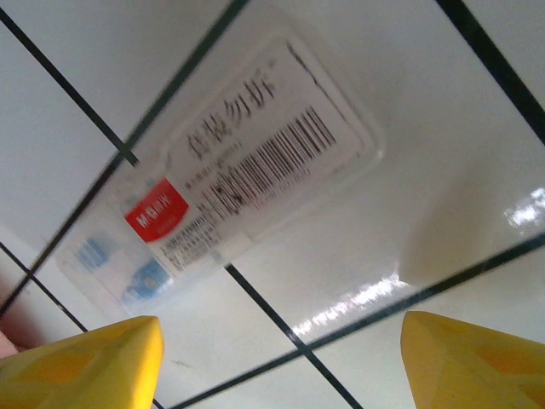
Camera-to-point at <148, 159> range (m)?
I'd say 0.118m.

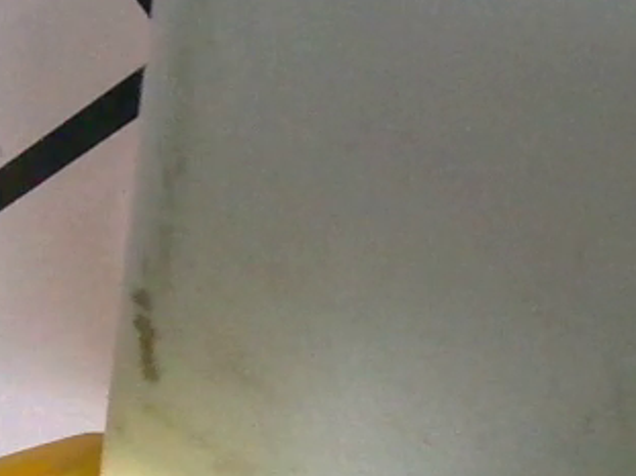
Camera-to-point at <291, 370> range (m)?
I'd say 0.067m.

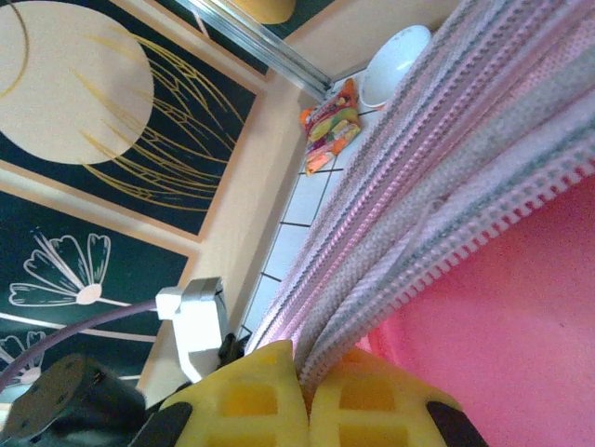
Camera-to-point at <15, 84> range (m)?
I'd say 0.547m.

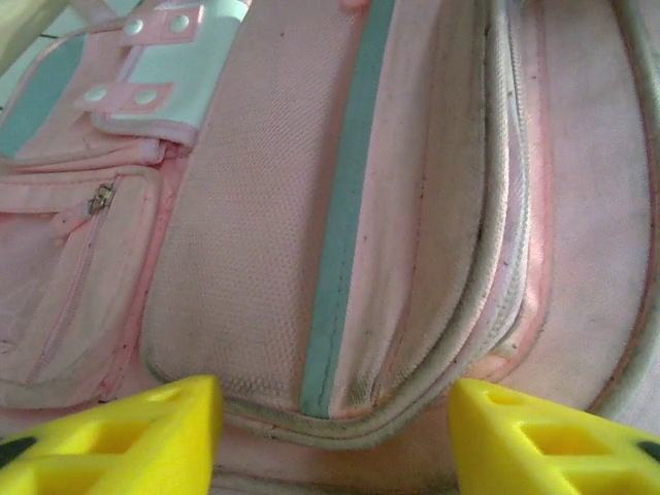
Camera-to-point at <528, 450> range (m)?
I'd say 0.062m.

